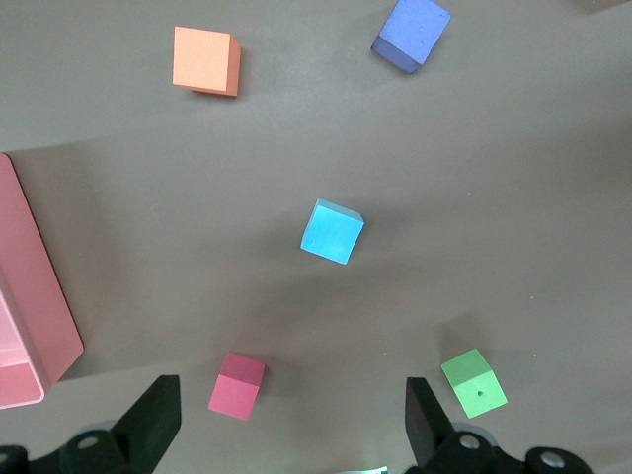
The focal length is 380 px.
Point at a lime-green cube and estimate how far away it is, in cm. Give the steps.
Position in the image: (470, 375)
Edges: (455, 393), (494, 373)
Span in pixels = sqrt((494 - 455)^2 + (393 - 373)^2) = 44 px
Physical span ≈ 6.0 cm
Depth = focal length * physical span / span in pixels = 380 * 6.0 / 44 = 51.8 cm
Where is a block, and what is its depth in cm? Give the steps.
Position in the image: (416, 24)
Edges: (388, 17), (434, 46)
Span in pixels = sqrt((434 - 388)^2 + (46 - 17)^2) = 54 px
Physical span ≈ 5.9 cm
Depth = focal length * physical span / span in pixels = 380 * 5.9 / 54 = 41.5 cm
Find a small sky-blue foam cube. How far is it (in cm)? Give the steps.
Position in the image: (334, 226)
Edges: (308, 222), (356, 240)
Span in pixels = sqrt((356 - 308)^2 + (240 - 222)^2) = 51 px
Physical span ≈ 6.3 cm
Depth = focal length * physical span / span in pixels = 380 * 6.3 / 51 = 46.9 cm
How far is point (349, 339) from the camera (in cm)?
57.5
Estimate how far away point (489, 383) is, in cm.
53.0
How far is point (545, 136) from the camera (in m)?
0.50
